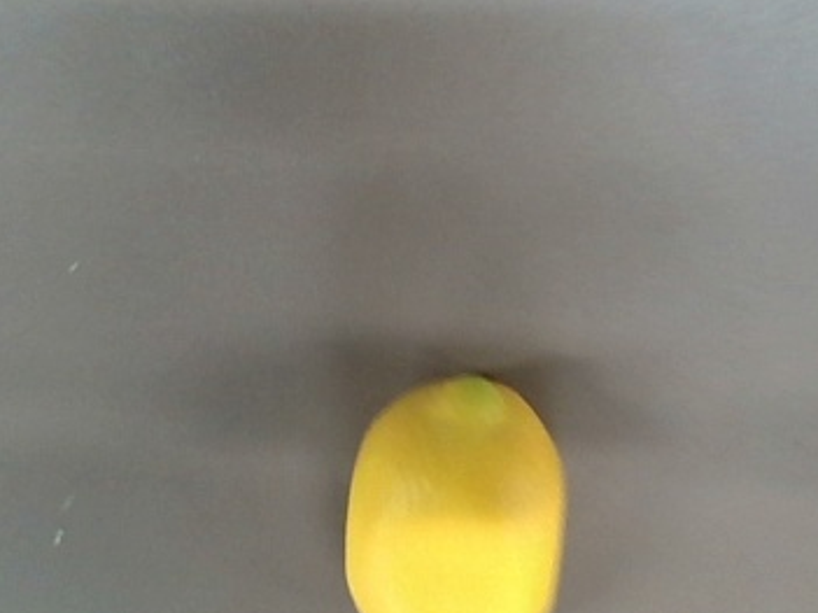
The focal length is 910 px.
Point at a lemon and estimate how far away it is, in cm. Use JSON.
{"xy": [457, 474], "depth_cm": 23.0}
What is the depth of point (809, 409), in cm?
26.6
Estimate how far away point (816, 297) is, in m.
0.25
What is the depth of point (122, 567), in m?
0.31
